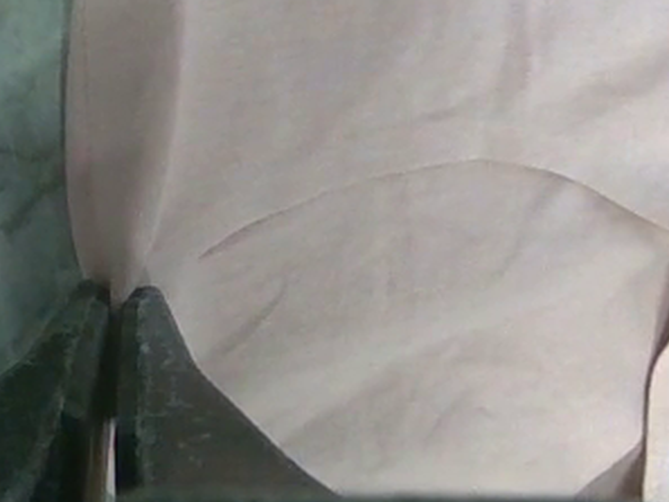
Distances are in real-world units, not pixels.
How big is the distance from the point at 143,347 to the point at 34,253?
0.040 meters

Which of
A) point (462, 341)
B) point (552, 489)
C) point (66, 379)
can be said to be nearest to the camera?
point (66, 379)

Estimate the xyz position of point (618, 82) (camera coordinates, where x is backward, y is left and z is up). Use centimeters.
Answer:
(-19.6, -5.3, 3.3)

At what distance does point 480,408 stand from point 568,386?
0.023m

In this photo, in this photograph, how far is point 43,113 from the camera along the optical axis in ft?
0.440

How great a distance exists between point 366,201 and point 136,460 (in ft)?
0.318

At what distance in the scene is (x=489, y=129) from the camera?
182 millimetres

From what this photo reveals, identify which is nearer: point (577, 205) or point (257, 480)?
point (257, 480)

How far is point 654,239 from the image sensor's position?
0.216m

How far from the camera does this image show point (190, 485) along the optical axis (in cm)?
7.6

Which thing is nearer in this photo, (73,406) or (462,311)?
(73,406)

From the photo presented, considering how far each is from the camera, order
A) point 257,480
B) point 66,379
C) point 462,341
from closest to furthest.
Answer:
1. point 257,480
2. point 66,379
3. point 462,341

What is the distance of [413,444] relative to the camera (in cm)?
20.0

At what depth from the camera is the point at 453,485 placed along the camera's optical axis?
0.692 ft

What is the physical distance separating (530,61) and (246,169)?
5.9 cm

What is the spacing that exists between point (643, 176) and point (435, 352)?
0.056 metres

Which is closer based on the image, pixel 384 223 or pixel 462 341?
pixel 384 223

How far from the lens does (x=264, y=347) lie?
17.1 cm

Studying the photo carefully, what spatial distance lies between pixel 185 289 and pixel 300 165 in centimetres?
2.8

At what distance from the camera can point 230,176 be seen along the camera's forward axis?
0.155m

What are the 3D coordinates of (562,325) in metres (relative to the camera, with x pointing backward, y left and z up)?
(-0.210, -0.045, -0.015)

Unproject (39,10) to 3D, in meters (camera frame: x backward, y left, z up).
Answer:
(-0.129, 0.041, 0.033)

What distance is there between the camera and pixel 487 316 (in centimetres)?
19.8
